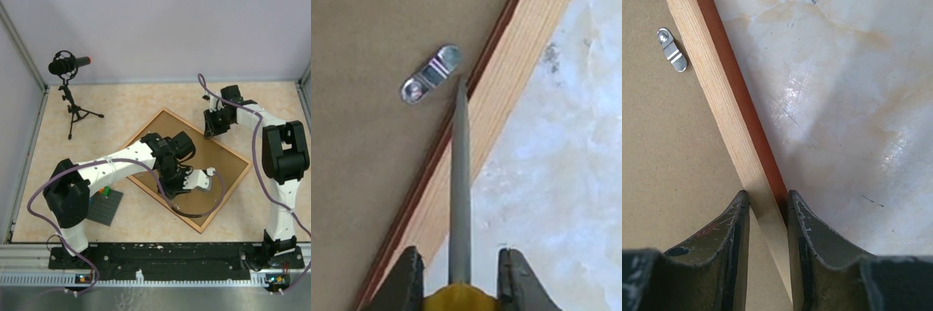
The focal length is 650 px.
> Estimate the distance from the camera to the point at (517, 177). Answer in cm. Tell me briefly.
24.1 cm.
> What's the depth to the point at (607, 186)? Answer in cm. Tell me briefly.
I'd say 24.8 cm.
> Which of the point at (465, 299) and the point at (337, 213) is at the front, depth-wise? Tell me briefly.
The point at (465, 299) is the nearer one.
